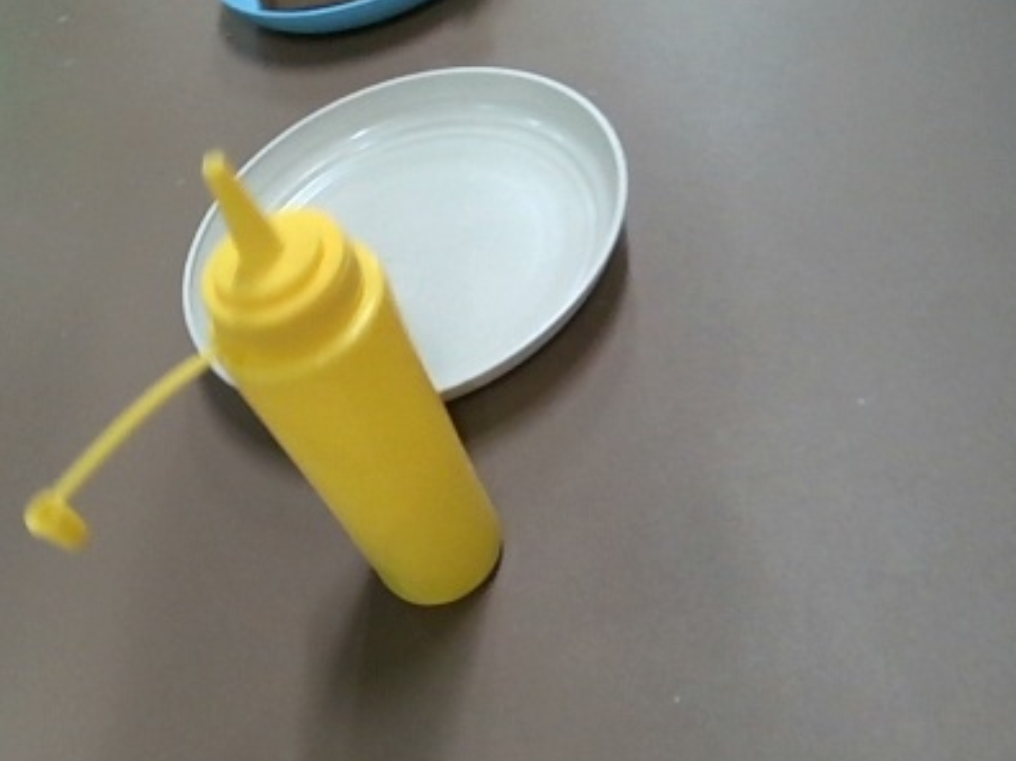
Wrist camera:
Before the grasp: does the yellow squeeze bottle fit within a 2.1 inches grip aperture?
yes
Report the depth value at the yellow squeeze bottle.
9.1 inches
